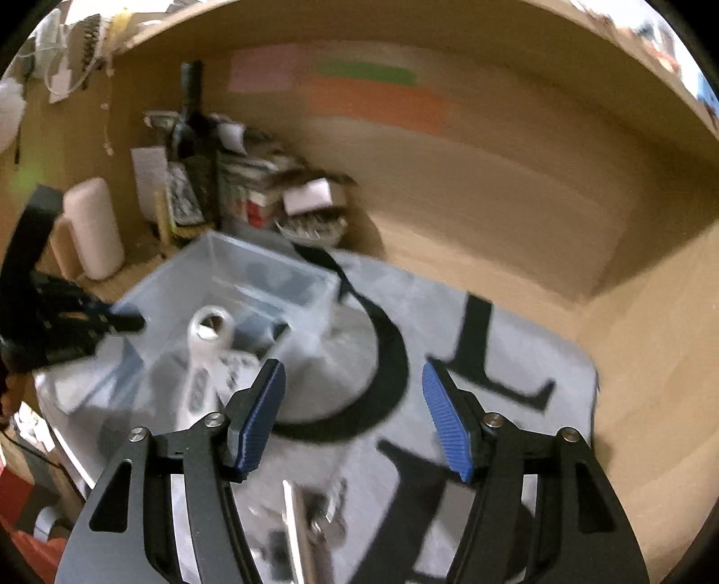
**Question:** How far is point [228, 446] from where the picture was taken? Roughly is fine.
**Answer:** around 7 cm

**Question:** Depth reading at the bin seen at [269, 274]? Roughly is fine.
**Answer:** around 28 cm

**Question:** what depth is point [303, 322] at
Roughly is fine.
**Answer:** around 30 cm

